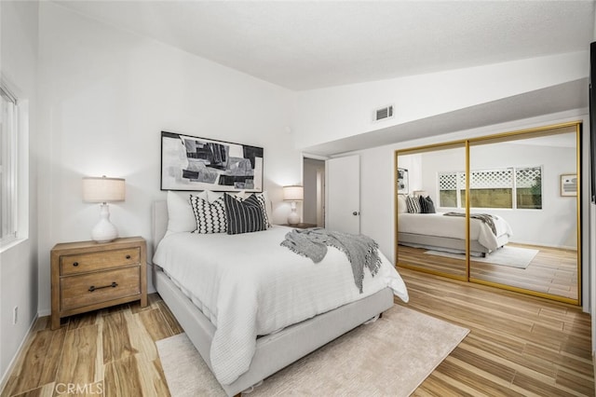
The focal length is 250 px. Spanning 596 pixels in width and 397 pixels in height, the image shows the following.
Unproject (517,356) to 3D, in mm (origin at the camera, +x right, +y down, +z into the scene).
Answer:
(1606, 1156, 1812)

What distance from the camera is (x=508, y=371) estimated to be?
1.66 m

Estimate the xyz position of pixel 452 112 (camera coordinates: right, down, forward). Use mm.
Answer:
(1678, -938, 2693)

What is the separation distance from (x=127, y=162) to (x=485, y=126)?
4.50 metres

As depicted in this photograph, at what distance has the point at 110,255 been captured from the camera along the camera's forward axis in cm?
238

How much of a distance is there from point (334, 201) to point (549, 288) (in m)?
3.21

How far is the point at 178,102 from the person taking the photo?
3238mm

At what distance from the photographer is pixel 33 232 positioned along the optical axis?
224cm

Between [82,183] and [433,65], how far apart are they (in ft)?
12.7

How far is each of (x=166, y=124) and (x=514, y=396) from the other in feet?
13.1

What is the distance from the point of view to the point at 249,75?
393 cm

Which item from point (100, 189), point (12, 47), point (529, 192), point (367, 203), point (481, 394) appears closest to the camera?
point (481, 394)

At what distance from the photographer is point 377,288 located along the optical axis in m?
2.19

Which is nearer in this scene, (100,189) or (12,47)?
(12,47)

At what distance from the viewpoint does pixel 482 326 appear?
87.8 inches

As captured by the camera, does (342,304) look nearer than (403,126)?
Yes

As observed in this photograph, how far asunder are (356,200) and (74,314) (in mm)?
4068

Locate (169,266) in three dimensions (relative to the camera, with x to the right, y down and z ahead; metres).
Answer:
(-1.24, 0.65, 2.39)

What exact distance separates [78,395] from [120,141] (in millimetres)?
2390

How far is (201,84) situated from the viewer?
3438mm

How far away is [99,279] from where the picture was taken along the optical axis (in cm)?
231

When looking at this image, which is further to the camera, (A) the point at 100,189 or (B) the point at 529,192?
(B) the point at 529,192

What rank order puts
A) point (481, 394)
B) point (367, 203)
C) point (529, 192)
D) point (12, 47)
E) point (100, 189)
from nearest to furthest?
point (481, 394), point (12, 47), point (100, 189), point (529, 192), point (367, 203)
